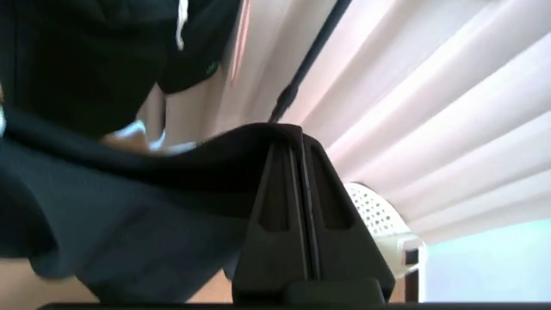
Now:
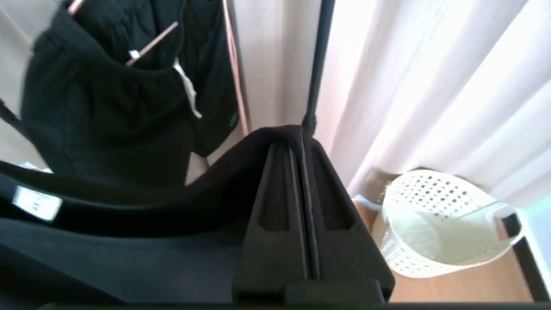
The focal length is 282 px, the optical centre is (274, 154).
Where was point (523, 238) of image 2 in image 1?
[417, 270]
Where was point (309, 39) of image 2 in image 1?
[317, 17]
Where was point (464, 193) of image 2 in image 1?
[387, 218]
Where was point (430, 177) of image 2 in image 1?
[365, 195]
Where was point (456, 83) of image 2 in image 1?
[423, 116]
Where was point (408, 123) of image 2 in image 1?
[368, 137]
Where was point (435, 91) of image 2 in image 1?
[403, 116]
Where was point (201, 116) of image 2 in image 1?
[182, 46]
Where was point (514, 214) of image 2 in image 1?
[417, 249]
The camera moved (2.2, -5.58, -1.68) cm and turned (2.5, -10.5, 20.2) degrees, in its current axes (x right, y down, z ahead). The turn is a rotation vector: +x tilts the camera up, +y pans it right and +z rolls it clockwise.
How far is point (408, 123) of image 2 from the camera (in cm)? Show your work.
Match in image 1: (368, 137)
Lens distortion: small
With the camera's turn undone = (368, 137) rotated by (-2.5, 10.5, -20.2) degrees = (417, 105)
Shift in y = 105 - 123 = -18 px
Pixels from centre = 105 - 154 = -49 px
Depth = (focal length × move down - pixels from centre × move ahead) / shift = (282 × (-5.58) - (-49) × (-1.68)) / (-18) = (-1573.56 - 82.32) / (-18) = -1655.88 / (-18) = 92.0 cm
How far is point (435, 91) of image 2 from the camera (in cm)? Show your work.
Match in image 1: (403, 116)
Lens distortion: small
With the camera's turn undone = (403, 116) rotated by (-2.5, 10.5, -20.2) degrees = (447, 69)
Shift in y = 69 - 91 = -22 px
Pixels from centre = 69 - 154 = -85 px
Depth = (focal length × move down - pixels from centre × move ahead) / shift = (282 × (-5.58) - (-85) × (-1.68)) / (-22) = (-1573.56 - 142.8) / (-22) = -1716.36 / (-22) = 78.0 cm
